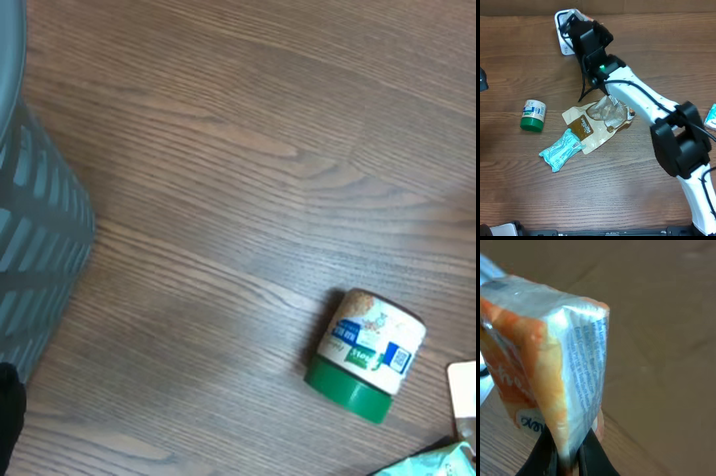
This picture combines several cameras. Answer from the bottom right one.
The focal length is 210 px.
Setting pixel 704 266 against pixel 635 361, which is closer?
pixel 704 266

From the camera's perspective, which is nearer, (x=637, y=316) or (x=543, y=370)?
(x=543, y=370)

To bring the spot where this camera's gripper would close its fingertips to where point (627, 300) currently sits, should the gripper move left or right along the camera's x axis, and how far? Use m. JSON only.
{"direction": "right", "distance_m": 0.043}

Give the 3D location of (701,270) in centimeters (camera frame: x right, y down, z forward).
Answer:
(9.5, -8.1, 20.6)

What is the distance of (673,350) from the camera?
0.877ft

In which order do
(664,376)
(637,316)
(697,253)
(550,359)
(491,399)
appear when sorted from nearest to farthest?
(550,359) < (697,253) < (491,399) < (637,316) < (664,376)

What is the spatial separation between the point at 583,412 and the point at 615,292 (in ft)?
0.61

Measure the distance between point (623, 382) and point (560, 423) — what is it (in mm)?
254

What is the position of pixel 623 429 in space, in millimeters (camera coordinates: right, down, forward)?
(43, 125, 380)

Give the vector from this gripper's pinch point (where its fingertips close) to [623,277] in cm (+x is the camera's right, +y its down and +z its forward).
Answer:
(3.6, -11.8, 13.0)

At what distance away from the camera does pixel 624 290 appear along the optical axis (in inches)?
9.14

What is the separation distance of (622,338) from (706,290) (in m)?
0.10

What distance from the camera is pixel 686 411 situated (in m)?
0.33

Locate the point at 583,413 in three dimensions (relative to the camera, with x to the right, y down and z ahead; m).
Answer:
(-0.005, 0.020, 0.077)

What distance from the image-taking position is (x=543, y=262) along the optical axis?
23.1cm

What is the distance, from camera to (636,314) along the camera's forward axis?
24.7 cm

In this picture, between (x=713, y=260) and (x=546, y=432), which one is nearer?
(x=546, y=432)

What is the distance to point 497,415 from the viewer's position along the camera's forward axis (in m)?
0.22

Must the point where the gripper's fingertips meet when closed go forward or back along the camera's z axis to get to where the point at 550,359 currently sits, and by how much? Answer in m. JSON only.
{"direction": "back", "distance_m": 0.034}

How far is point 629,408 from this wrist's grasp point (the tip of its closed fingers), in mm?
268

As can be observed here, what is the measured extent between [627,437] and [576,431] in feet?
1.08

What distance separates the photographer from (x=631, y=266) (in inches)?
8.47

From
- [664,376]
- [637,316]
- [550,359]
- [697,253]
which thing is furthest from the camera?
[664,376]

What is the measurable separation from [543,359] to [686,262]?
0.19 m

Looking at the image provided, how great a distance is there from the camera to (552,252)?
0.22 meters

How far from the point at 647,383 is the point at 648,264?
0.16m

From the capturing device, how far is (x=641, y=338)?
264 millimetres
